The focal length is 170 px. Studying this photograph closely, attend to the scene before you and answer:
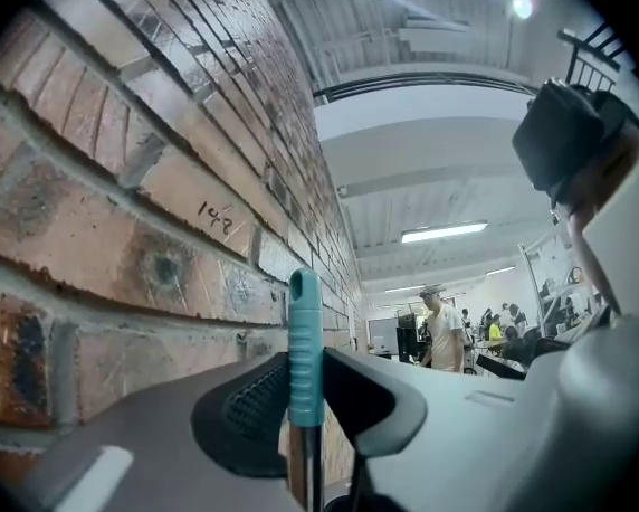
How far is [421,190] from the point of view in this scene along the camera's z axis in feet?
5.84

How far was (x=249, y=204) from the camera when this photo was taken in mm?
174

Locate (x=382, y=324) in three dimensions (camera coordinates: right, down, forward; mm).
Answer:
(1386, 1473, 3401)

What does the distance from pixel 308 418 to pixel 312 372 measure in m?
0.03

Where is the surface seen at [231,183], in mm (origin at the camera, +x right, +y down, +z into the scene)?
(-86, -73, 148)

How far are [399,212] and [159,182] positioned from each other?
2439 mm

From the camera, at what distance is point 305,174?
43.5 cm

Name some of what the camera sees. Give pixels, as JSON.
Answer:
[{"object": "bricks", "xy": [115, 204]}]

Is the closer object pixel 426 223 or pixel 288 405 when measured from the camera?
pixel 288 405

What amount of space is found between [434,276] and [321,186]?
4412 millimetres

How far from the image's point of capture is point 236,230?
0.481ft

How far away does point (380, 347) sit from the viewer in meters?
3.24

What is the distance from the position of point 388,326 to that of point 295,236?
3798 mm

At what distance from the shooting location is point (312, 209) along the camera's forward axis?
1.453 ft

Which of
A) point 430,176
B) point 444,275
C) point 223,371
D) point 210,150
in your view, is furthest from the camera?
point 444,275

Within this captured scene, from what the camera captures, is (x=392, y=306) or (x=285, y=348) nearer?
(x=285, y=348)

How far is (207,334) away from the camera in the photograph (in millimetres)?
96

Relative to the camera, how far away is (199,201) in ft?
0.35
